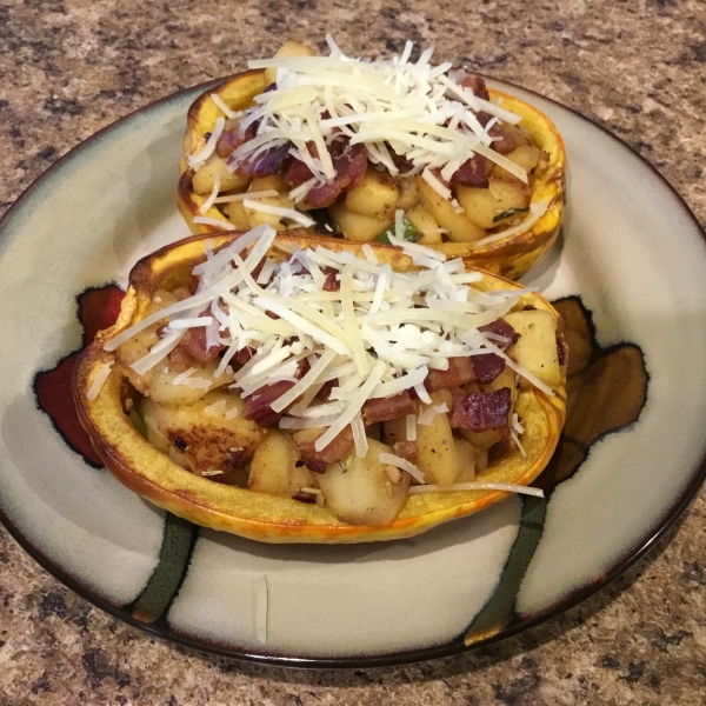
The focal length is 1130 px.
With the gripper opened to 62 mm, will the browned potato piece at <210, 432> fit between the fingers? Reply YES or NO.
YES.

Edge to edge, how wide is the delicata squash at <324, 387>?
100 mm.

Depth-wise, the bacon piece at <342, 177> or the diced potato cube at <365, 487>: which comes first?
The diced potato cube.

